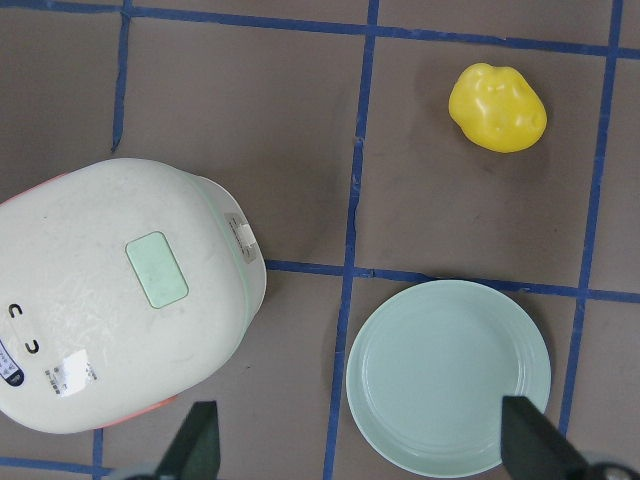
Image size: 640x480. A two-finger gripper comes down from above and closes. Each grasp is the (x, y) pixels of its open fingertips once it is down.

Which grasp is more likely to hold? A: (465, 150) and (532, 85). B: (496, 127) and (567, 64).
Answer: A

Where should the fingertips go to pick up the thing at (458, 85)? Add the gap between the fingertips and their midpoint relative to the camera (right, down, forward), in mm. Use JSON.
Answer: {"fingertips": [[457, 143], [527, 80]], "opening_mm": 89, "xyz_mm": [160, -120, 443]}

